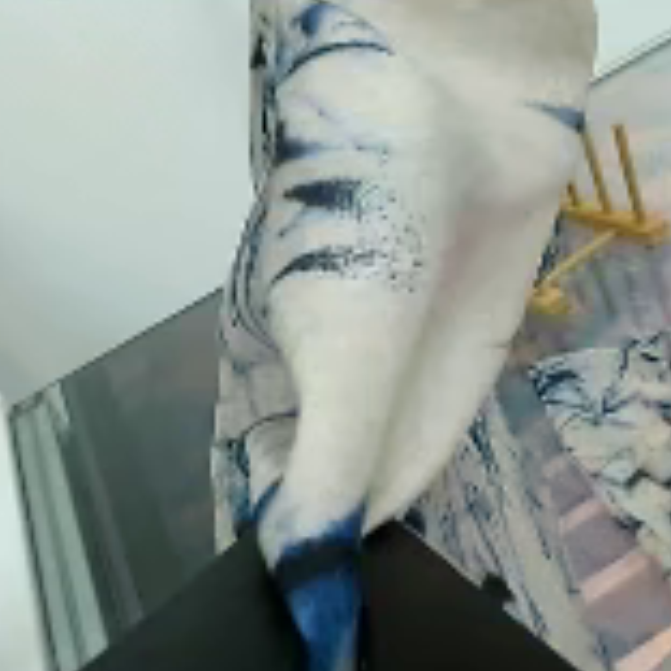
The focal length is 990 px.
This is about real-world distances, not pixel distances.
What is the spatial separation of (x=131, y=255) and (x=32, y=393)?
189 mm

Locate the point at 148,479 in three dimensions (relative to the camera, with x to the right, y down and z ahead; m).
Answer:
(-0.153, 0.118, 0.802)

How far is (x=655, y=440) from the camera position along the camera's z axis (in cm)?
55.6

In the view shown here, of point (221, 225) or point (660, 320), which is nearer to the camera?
point (660, 320)

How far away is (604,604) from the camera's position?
0.493m

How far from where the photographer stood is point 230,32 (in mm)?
962

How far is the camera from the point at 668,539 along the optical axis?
50.2cm

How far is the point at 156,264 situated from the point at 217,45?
0.232 metres

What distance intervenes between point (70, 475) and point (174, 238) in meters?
0.294

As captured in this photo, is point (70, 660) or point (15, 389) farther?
point (15, 389)

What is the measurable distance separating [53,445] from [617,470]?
1.857 ft

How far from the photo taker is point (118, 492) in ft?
2.635

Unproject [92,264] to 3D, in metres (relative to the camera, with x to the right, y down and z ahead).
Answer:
(-0.253, -0.074, 1.034)

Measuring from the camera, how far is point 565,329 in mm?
725

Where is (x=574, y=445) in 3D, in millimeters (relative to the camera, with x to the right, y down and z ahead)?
(141, 65, 582)

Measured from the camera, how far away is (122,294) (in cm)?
105.5

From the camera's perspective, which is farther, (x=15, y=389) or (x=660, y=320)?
(x=15, y=389)

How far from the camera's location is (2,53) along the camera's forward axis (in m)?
0.927

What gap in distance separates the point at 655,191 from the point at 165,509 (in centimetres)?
48.3

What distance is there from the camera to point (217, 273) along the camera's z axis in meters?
1.066

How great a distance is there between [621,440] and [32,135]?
65.6 centimetres
